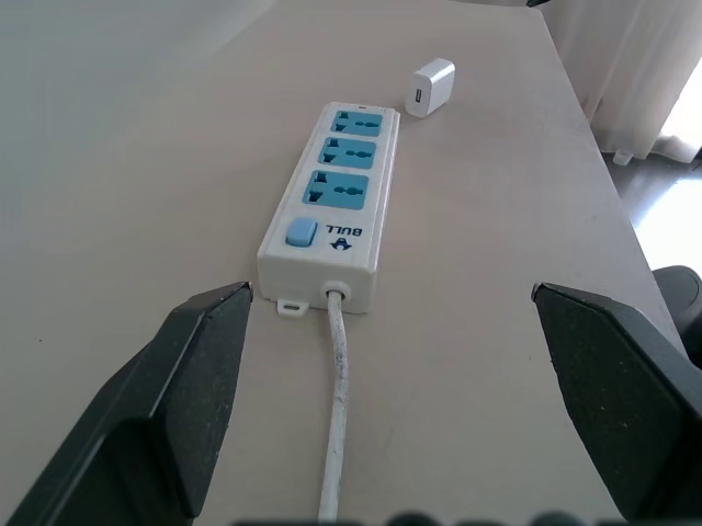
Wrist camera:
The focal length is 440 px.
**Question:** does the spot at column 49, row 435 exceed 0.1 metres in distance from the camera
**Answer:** yes

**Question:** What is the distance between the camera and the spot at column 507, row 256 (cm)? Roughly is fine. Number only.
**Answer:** 26

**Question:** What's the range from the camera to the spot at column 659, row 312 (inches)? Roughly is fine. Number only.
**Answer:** 9

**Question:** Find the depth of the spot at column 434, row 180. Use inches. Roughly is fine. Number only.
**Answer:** 12

